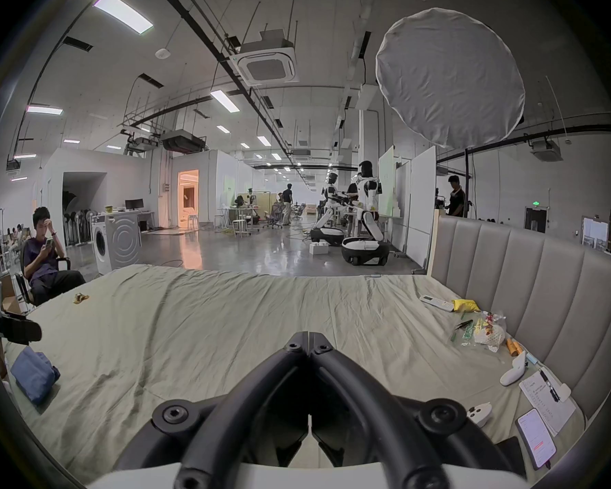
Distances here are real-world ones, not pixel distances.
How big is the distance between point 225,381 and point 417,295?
2.520 ft

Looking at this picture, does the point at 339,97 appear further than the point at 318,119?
No

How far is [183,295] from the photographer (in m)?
0.687

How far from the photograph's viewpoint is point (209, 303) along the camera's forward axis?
25.56 inches

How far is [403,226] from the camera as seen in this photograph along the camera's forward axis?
132.81 inches

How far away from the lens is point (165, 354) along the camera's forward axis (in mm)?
356

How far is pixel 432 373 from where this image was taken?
325 mm

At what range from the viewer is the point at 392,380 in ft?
1.078

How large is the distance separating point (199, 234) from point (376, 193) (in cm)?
504.5

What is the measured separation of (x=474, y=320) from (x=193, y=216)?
733.7cm

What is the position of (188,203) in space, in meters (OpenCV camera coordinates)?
(-4.513, -1.597, 6.549)

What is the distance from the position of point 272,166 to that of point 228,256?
4818 millimetres

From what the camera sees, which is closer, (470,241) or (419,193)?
(470,241)

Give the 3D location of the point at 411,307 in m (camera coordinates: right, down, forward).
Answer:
(0.397, 0.236, 0.634)

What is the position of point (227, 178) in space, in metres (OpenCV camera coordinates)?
(-2.964, -2.521, 6.726)

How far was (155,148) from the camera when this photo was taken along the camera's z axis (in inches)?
215.35

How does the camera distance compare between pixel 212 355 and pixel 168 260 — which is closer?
pixel 212 355

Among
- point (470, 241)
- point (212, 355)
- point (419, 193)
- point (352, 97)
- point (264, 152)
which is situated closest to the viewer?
point (212, 355)

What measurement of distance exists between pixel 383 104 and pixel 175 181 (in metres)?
8.019

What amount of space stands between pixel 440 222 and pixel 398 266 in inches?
79.60

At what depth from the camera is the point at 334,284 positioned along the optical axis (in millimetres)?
872

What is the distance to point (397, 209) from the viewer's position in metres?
3.379

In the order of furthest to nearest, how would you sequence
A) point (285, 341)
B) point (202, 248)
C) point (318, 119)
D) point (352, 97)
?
1. point (318, 119)
2. point (352, 97)
3. point (202, 248)
4. point (285, 341)
